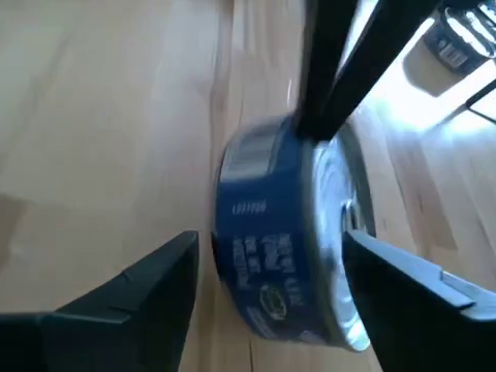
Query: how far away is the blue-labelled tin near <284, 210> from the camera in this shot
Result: roughly 8.7 centimetres
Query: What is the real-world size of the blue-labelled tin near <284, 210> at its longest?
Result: roughly 6.5 centimetres
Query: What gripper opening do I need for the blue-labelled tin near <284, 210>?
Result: roughly 3.7 centimetres
